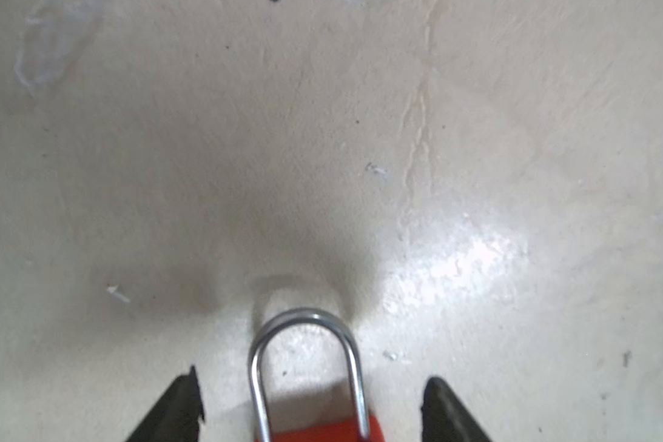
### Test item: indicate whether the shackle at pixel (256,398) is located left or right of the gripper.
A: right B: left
B: left

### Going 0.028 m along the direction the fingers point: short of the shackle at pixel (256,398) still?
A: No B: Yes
A: No

